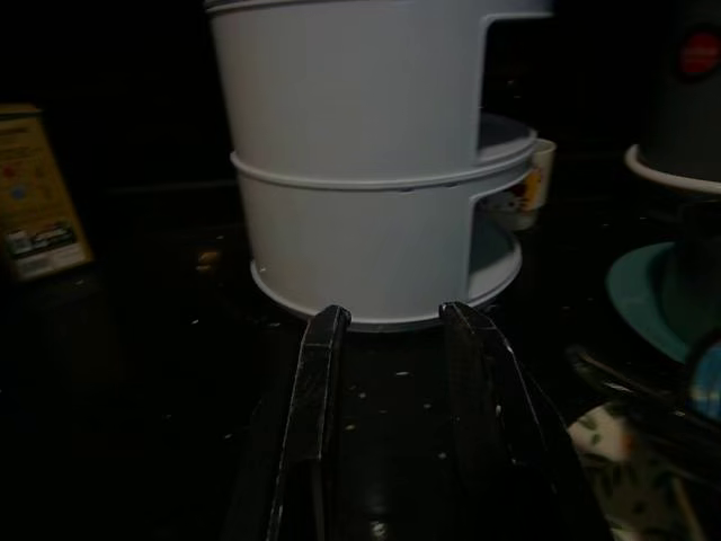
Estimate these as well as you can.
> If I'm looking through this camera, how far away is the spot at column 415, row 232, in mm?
289 mm
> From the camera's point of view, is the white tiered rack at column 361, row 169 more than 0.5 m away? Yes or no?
no
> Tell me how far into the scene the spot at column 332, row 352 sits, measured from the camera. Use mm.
85 mm
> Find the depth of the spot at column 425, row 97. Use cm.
25.5 cm
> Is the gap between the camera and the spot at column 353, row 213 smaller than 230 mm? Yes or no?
no
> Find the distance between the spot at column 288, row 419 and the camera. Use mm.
70 mm
